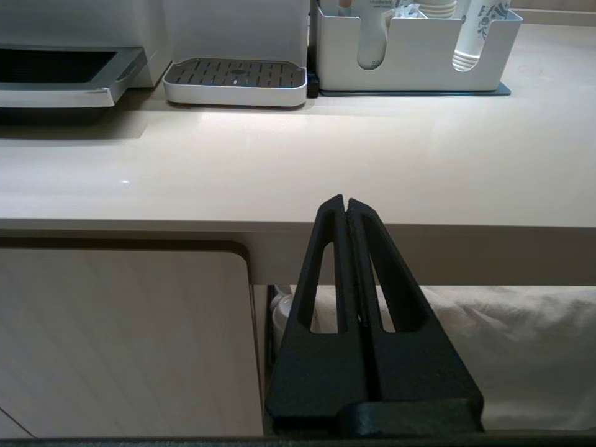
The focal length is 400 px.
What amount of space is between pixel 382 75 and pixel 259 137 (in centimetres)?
21.5

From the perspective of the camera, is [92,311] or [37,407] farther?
[37,407]

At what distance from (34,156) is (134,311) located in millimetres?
202

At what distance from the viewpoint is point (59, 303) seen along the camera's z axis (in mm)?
456

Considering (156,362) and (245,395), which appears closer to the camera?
(156,362)

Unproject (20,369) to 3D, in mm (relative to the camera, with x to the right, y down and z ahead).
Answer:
(-375, 197, 551)

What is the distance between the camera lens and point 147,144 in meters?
0.473

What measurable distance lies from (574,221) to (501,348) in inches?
16.13

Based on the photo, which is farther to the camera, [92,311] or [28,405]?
[28,405]

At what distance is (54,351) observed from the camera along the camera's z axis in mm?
522

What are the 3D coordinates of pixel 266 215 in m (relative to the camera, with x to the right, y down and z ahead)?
(-0.031, -0.007, 0.385)

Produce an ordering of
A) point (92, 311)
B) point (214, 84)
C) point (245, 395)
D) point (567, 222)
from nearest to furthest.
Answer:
point (567, 222) < point (92, 311) < point (214, 84) < point (245, 395)

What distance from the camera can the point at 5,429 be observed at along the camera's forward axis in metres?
0.675

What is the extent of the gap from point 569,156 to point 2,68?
2.243ft

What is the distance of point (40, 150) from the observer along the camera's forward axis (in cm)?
45.7

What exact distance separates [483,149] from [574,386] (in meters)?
0.555

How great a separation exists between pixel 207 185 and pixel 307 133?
0.501 feet

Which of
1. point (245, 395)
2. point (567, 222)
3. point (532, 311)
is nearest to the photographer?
point (567, 222)

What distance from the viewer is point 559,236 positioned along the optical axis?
396 millimetres

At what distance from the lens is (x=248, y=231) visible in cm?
38.5

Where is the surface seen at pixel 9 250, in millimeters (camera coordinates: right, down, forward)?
(-283, 27, 401)

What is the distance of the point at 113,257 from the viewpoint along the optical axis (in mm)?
402

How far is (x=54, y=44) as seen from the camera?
52.5cm
